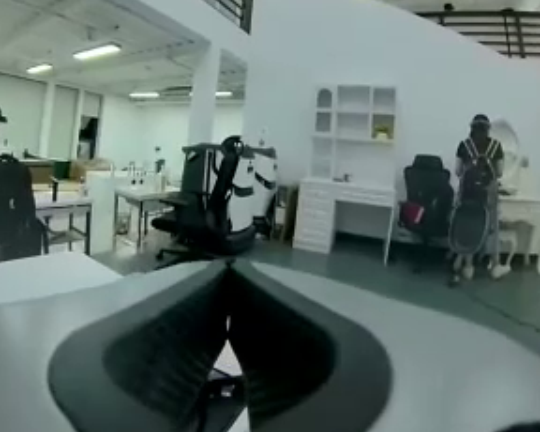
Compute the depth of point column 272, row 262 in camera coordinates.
The z-distance from the camera to point column 272, row 262 is 2.8 m.
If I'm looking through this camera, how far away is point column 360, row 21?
The scene depth at point column 360, row 21 is 2.9 m.
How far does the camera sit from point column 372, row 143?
Seen from the camera, point column 372, row 143 lies at a depth of 3.1 m.
